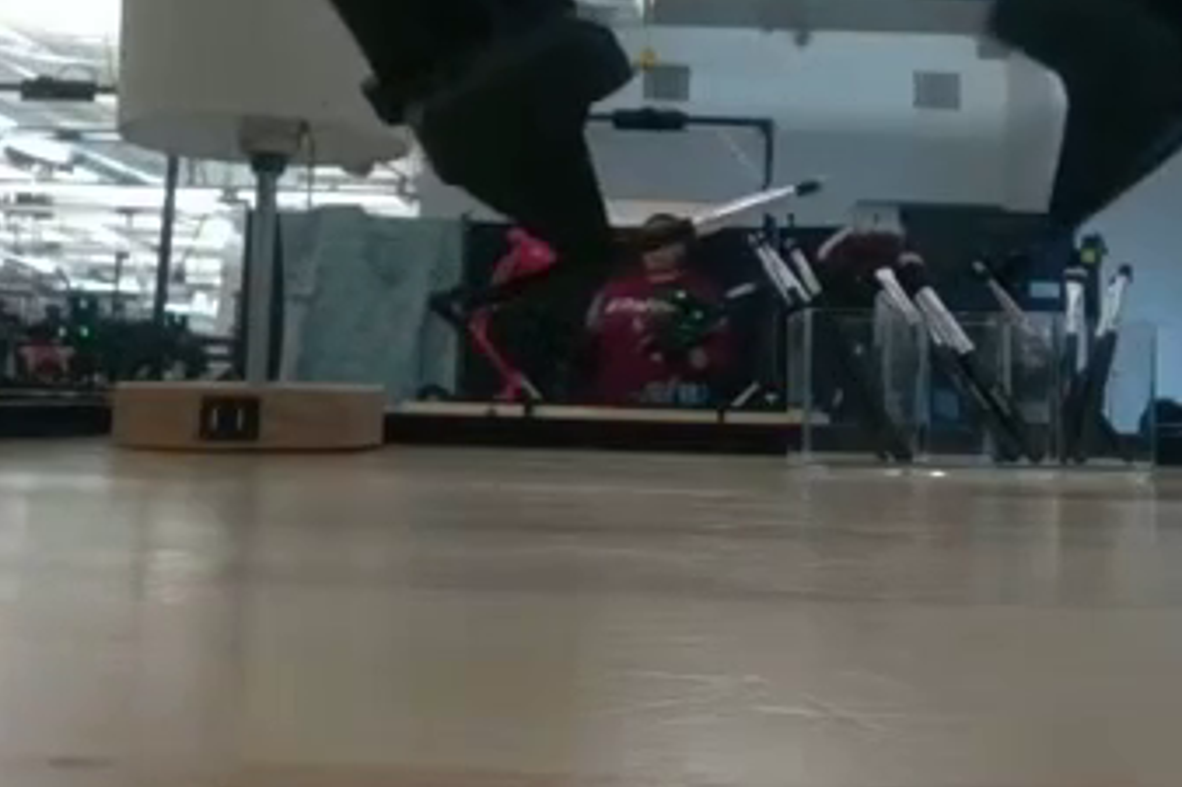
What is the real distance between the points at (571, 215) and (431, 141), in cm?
10.1
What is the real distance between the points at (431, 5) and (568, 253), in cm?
9.3
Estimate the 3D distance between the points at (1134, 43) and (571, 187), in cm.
18.8
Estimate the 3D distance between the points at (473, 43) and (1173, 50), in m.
0.237
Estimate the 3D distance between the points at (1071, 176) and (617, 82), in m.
0.253
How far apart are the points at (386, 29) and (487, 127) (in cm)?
7.5
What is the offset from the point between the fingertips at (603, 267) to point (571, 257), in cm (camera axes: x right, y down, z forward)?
-0.8, -0.3, -1.7
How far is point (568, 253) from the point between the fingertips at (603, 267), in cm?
2.1
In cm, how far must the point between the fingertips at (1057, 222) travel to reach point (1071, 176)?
2.6
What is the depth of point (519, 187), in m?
0.359
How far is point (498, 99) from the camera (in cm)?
27.5
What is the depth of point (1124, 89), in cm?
37.6
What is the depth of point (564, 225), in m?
0.372
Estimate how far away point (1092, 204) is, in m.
0.476
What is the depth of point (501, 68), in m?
0.273
